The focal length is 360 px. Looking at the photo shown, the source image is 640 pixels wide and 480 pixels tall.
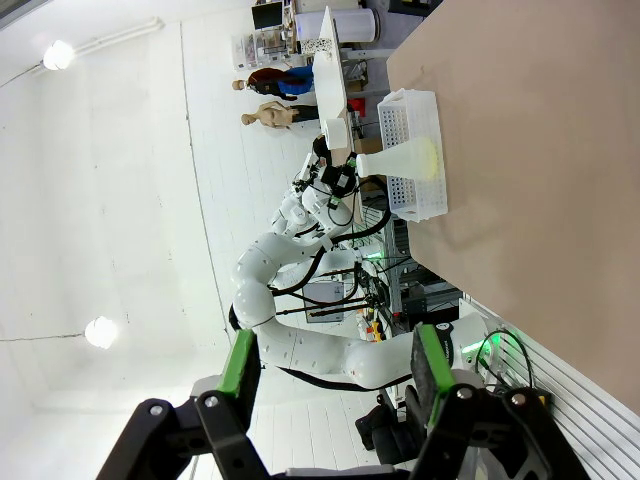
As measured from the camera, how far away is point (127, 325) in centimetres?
428.8

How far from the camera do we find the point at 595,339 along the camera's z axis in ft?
1.15

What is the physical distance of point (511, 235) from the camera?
0.53m

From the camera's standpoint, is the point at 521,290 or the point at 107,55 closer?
the point at 521,290

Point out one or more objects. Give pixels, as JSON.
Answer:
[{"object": "flask", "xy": [395, 159]}]

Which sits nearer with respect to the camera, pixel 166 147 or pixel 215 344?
pixel 166 147

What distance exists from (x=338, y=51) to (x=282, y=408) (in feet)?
11.07

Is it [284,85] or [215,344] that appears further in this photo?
[215,344]

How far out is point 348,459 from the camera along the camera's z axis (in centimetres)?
292.9

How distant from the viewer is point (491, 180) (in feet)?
1.86

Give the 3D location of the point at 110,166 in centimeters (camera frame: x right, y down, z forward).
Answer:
(-265.2, -99.8, 393.1)

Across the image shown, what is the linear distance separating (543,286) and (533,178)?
157mm

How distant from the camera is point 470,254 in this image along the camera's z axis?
0.69 metres

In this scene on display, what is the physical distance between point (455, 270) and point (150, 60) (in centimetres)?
456.8

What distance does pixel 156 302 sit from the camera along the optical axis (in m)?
4.30

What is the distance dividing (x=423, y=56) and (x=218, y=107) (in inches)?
151.79

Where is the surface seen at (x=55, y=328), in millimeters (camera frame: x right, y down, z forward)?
(-3549, 1095, 3812)

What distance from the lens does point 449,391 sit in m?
0.10
